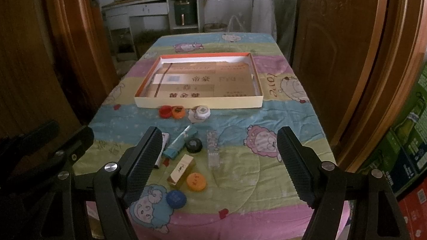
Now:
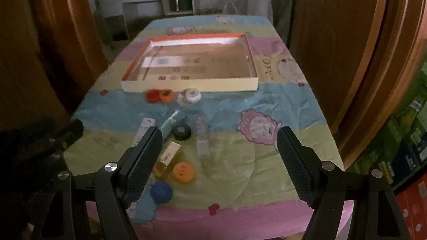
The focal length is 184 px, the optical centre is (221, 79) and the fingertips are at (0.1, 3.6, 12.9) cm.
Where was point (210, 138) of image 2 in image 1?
[220, 151]
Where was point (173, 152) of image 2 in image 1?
[186, 164]
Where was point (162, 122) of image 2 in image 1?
[175, 136]
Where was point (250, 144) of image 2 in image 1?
[255, 156]
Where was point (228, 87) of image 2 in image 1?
[235, 104]
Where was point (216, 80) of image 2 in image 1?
[224, 97]
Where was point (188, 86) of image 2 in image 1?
[198, 103]
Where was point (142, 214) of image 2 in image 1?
[156, 219]
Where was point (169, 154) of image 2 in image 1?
[183, 165]
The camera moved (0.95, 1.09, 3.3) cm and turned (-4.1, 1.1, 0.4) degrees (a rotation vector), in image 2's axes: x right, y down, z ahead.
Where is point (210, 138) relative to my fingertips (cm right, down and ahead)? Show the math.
Same point in image 1: (220, 151)
Lens distortion: small
Corrected for the turn = (220, 151) rotated by (4.1, -1.1, -0.4) degrees = (217, 136)
Disparity in x = 217 - 210 = 7 px, too small to triangulate
Depth by eye ≈ 28.6 cm
Right of the camera ≈ -1.6 cm
Down from the camera ≈ 9.5 cm
Offset = (right, down, depth) - fingertips = (-1.6, 9.5, 28.6) - (0.1, 3.6, 12.9) = (-1.7, 5.9, 15.7) cm
Would closing now pinch that exact spot? no
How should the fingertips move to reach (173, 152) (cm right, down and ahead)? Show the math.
Same point in image 1: (186, 164)
Lens distortion: too large to triangulate
Depth by eye ≈ 24.8 cm
Right of the camera ≈ -7.0 cm
Down from the camera ≈ 10.6 cm
Offset = (right, down, depth) - fingertips = (-7.0, 10.6, 24.8) - (0.1, 3.6, 12.9) = (-7.1, 7.0, 11.9) cm
Would closing now pinch that exact spot? no
